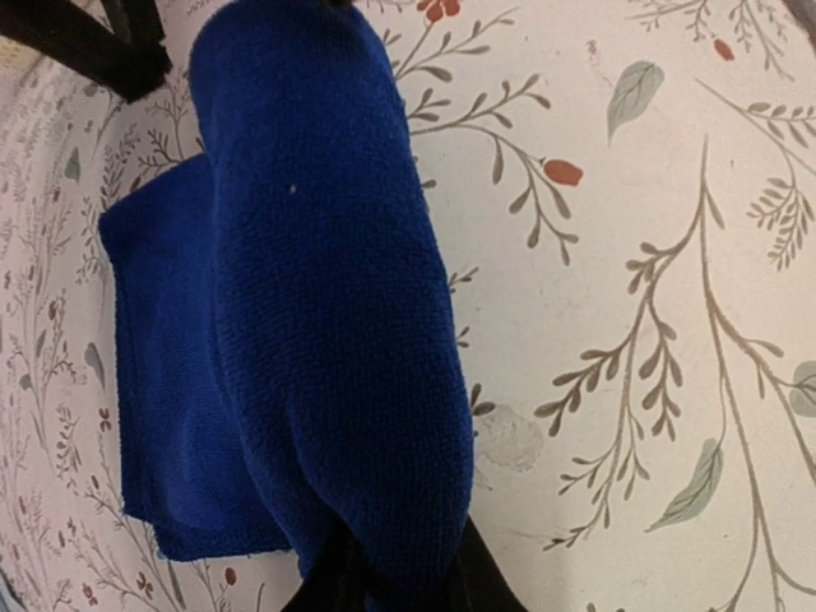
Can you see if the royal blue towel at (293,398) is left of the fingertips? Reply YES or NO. YES.
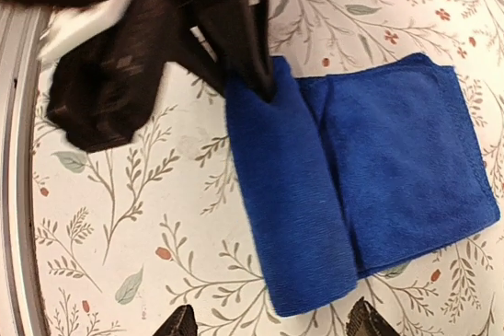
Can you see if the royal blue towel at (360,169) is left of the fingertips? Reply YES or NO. NO.
